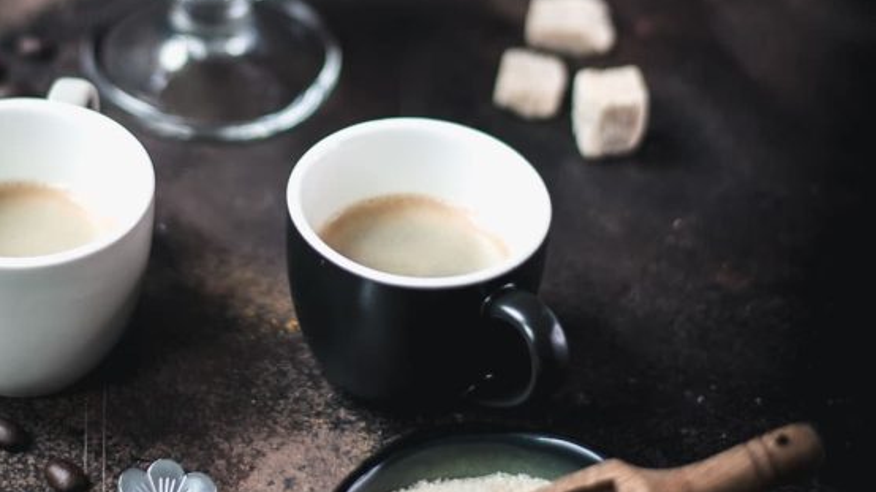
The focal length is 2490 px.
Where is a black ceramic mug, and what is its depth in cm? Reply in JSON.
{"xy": [422, 309], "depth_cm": 57.8}
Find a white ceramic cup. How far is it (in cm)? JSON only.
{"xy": [40, 290], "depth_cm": 57.8}
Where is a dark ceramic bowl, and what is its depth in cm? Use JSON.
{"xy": [449, 467], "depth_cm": 57.0}
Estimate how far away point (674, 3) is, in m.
0.79
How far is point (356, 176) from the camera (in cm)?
62.5
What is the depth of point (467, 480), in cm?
56.8
